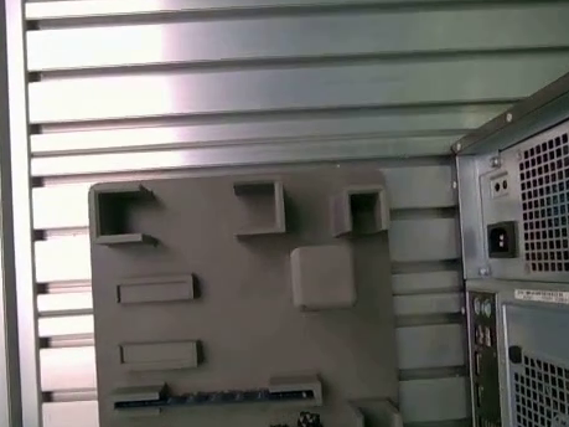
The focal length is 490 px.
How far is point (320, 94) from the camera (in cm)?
36.8
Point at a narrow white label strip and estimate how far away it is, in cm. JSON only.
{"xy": [552, 299], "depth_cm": 25.1}
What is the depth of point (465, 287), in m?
0.360
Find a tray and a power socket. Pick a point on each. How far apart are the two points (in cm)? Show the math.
Tray: pixel (224, 310), depth ≈ 35.6 cm
Power socket: pixel (502, 240), depth ≈ 32.4 cm
Difference in the image plane ≈ 19.3 cm
Depth difference = 35.6 − 32.4 = 3.2 cm
Total distance = √(difference in the image plane² + depth difference²) = √(19.3² + 3.2²) = 19.6 cm
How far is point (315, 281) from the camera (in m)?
0.219
